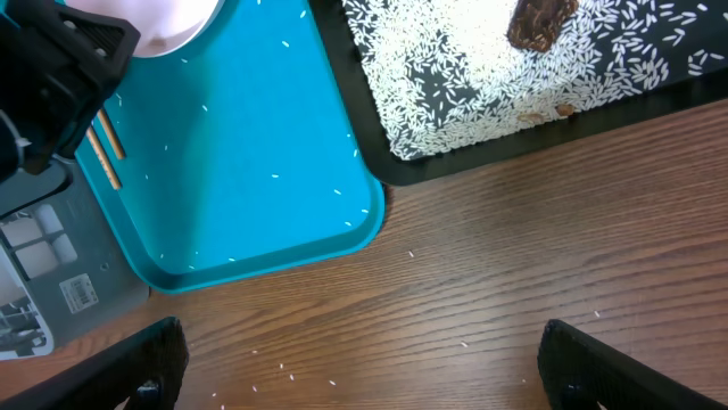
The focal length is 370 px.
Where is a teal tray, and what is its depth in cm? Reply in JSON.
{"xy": [248, 199], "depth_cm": 34.1}
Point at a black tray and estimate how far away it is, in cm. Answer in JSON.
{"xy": [701, 90], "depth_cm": 21.2}
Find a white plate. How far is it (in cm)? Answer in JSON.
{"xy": [171, 22], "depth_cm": 30.7}
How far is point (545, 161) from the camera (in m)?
0.258
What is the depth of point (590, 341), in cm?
7.8
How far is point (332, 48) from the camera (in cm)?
26.6
